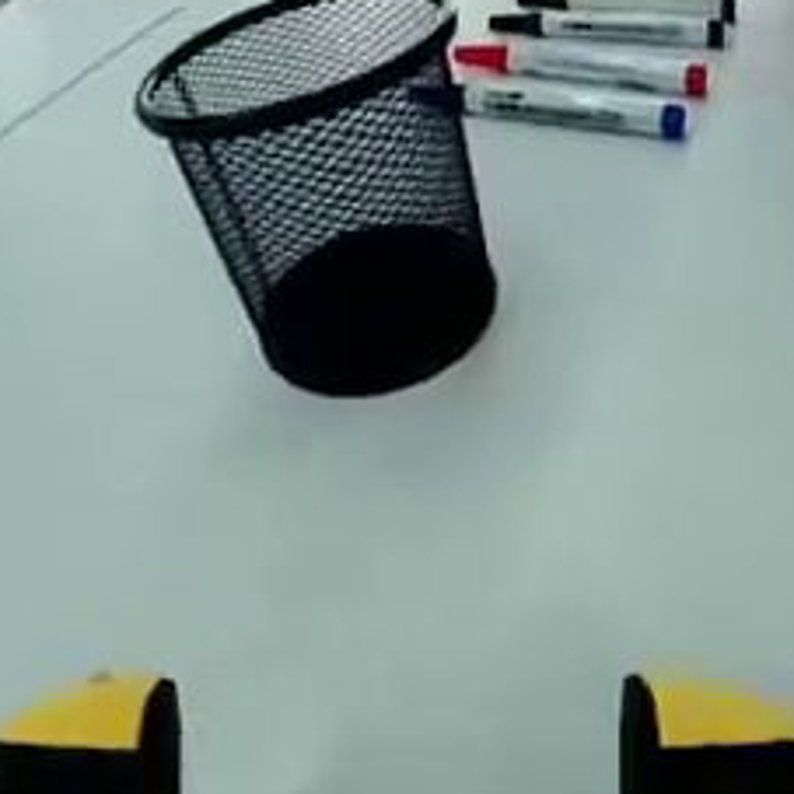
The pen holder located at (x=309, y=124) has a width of 7 cm.
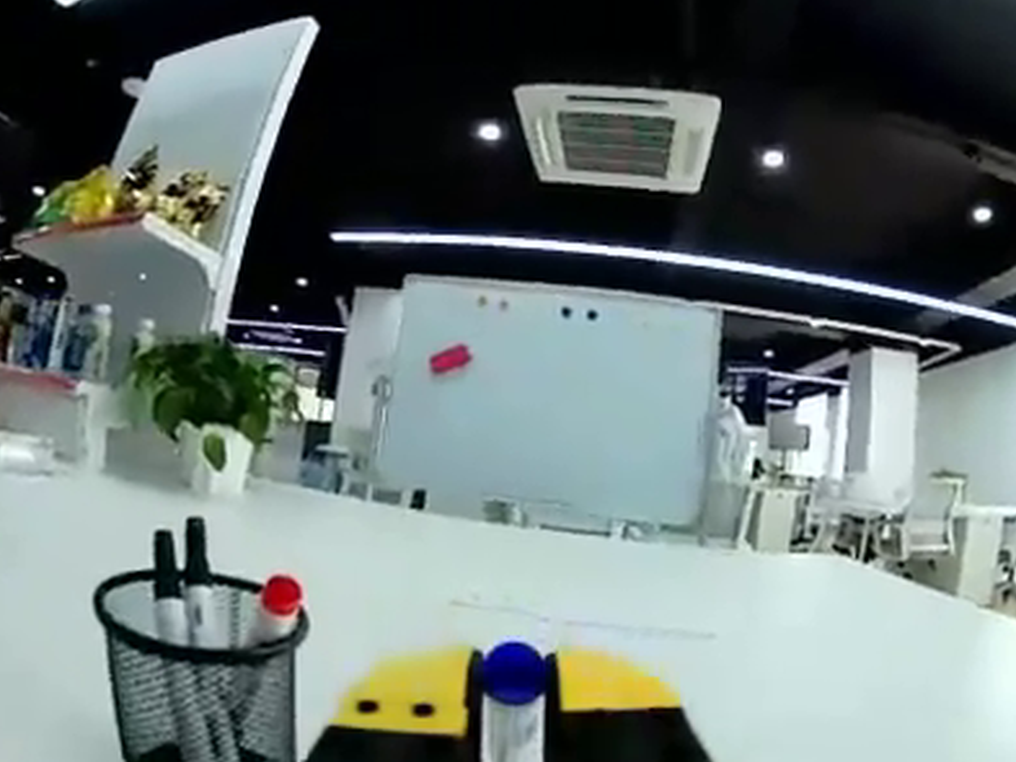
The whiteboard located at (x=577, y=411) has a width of 58 cm.
